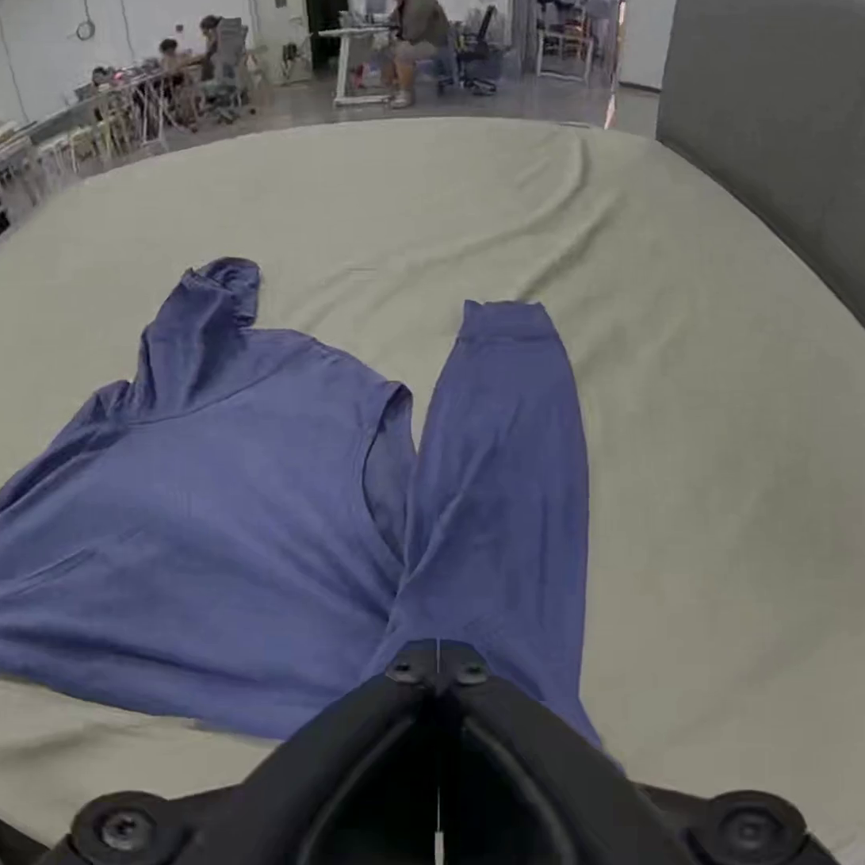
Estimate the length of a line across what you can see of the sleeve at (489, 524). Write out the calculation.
Physical size: about 12.0 cm
Edge pixels: (409, 527), (589, 521)
Apparent size = sqrt((589 - 409)^2 + (527 - 521)^2) = 180 px
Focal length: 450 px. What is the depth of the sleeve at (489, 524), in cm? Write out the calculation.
Distance from the camera = focal length * physical size / apparent size = 450 * 12.0 / 180 = 30.0 cm
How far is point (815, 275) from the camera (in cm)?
52.1
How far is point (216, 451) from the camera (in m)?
0.326
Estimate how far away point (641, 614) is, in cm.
24.8
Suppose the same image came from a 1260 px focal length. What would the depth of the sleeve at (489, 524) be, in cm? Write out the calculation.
Distance from the camera = focal length * physical size / apparent size = 1260 * 12.0 / 180 = 84.0 cm
